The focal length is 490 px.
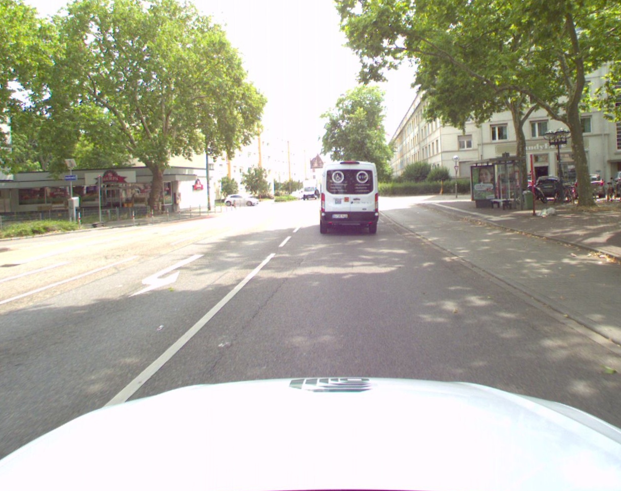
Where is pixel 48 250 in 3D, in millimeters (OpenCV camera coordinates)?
(-8357, 97, 16054)

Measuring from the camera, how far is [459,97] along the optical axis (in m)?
25.5

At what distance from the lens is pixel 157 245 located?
49.7ft

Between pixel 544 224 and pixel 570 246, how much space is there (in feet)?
14.1

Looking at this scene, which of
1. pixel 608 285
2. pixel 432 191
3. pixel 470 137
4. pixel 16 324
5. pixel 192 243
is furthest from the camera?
pixel 470 137

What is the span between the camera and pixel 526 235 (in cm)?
1449

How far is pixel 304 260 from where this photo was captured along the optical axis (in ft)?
36.1

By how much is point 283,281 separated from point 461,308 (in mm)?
3253

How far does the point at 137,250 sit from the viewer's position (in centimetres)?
1459

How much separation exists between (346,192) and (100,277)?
850 cm

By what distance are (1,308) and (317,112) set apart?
6833cm

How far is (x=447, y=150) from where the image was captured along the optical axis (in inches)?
2211

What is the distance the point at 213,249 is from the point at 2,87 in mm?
23526

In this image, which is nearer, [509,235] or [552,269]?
[552,269]

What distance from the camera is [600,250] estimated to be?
1021cm

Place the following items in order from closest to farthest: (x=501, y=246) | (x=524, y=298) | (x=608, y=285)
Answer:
1. (x=524, y=298)
2. (x=608, y=285)
3. (x=501, y=246)

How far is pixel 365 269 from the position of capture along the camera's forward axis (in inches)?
375

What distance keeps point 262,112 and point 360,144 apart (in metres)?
35.8

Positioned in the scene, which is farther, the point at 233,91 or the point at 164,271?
the point at 233,91

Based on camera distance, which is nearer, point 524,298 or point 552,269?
point 524,298

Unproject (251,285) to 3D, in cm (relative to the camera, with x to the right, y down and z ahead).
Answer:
(-98, 62, 837)

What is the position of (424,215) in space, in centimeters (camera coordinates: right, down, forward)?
(563, -147, 2385)

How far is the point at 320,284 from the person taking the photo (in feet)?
27.2
